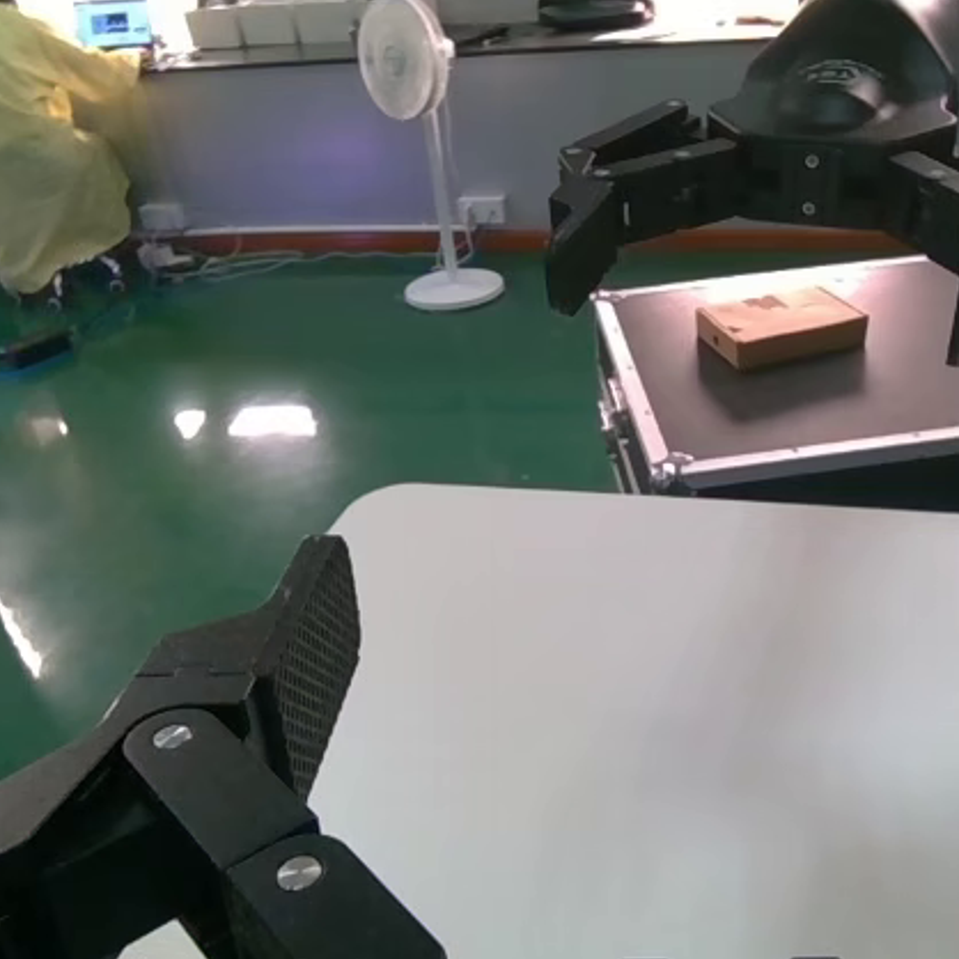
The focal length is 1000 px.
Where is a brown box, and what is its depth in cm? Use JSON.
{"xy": [772, 329], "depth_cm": 157.3}
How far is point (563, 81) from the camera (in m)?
3.198
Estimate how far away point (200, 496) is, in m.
2.267
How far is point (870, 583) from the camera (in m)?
0.751
